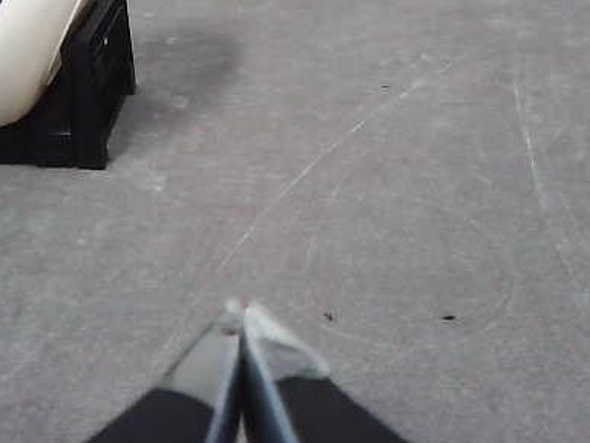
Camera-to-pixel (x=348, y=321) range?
About 0.308 m
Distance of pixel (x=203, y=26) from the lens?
About 0.603 m
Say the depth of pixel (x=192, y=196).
About 0.384 m
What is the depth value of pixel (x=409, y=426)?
About 0.264 m
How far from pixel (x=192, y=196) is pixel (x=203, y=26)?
About 0.273 m
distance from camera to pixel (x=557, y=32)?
About 0.597 m
